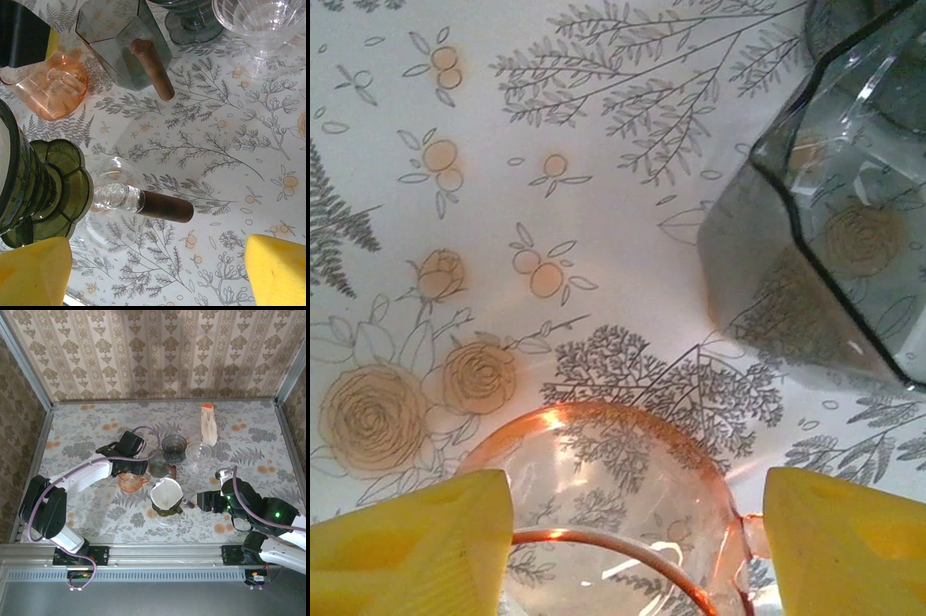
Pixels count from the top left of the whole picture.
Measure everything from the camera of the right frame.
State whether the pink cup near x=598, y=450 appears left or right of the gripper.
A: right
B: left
B
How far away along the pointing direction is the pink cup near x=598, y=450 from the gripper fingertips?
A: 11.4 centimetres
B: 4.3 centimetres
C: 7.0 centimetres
C
